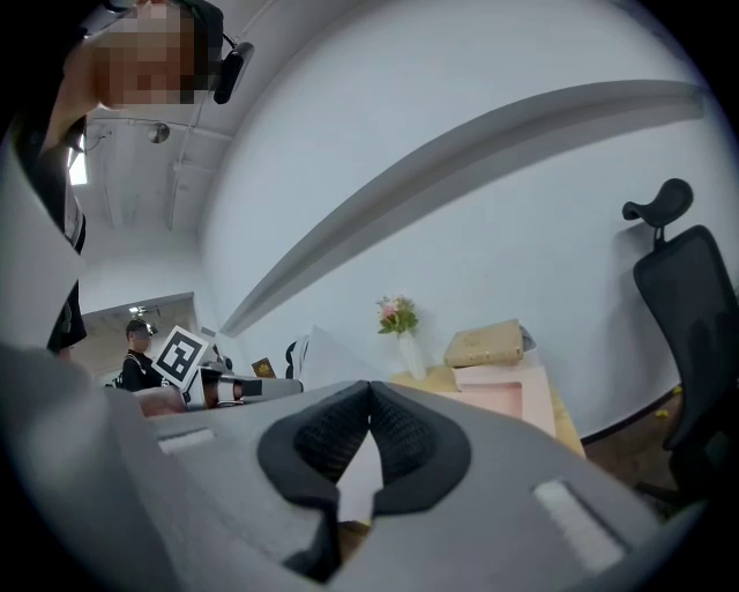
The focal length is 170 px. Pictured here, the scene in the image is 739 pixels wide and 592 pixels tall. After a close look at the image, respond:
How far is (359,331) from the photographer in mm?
879

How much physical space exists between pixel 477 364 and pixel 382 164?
706mm

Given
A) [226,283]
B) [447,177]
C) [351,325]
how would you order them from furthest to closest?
[226,283] → [351,325] → [447,177]

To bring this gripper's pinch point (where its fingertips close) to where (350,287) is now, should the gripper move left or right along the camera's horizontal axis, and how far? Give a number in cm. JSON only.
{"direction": "left", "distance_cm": 8.6}

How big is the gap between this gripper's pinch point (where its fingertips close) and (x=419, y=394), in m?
0.04

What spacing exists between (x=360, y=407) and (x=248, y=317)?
6.171ft

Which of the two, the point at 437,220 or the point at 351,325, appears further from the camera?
the point at 351,325

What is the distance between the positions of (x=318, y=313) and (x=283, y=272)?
35.7cm

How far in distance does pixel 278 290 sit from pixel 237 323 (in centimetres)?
112.0

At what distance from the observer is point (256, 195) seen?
931 mm

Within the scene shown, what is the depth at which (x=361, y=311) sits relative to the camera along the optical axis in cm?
85.2

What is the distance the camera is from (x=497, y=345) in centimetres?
40.9

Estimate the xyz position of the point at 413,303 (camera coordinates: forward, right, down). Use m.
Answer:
(0.663, 0.175, 0.031)

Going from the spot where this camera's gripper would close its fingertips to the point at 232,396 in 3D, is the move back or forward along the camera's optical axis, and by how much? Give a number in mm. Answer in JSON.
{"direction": "forward", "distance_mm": 54}

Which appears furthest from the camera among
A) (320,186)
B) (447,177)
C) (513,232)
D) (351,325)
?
(351,325)

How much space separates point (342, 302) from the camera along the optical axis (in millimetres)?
903

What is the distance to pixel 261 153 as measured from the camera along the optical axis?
0.87m

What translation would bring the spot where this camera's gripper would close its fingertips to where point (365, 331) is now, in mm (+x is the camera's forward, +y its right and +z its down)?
(755, -11, 126)

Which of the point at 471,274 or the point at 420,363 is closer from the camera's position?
the point at 471,274

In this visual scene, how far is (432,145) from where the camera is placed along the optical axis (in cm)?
44.5

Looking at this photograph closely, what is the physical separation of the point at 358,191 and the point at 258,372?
1680mm

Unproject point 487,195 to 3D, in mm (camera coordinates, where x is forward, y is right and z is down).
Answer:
(510, 432, -363)

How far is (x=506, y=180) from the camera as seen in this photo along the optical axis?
0.47 m

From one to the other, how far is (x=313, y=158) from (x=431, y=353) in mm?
1027

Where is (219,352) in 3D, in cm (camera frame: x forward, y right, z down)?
(191.0, -205.9, 78.0)

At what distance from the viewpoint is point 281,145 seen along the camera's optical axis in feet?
2.50
